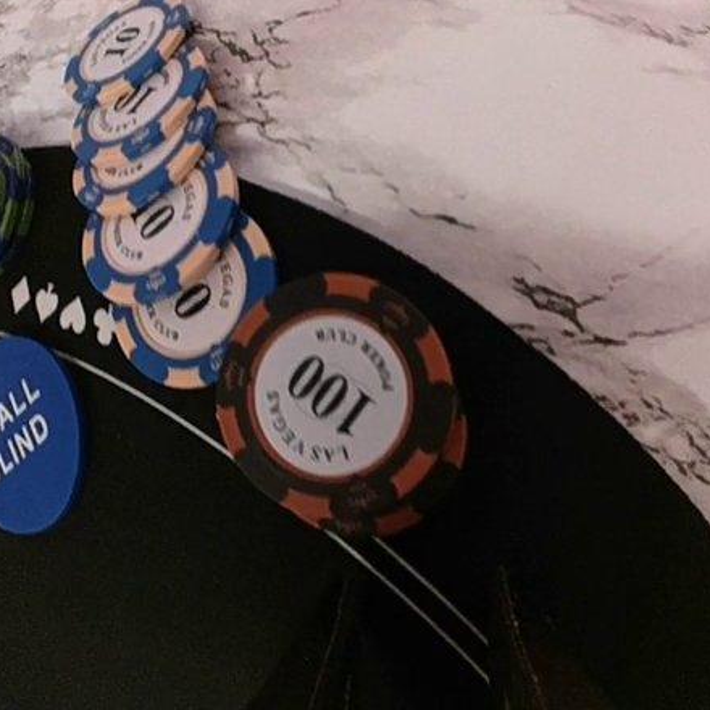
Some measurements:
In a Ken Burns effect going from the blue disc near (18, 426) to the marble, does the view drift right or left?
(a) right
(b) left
(a) right
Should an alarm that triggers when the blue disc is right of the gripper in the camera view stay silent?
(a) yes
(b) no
(a) yes
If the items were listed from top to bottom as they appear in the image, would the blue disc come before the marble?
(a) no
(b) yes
(a) no
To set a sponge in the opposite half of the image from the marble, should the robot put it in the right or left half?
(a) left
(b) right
(a) left
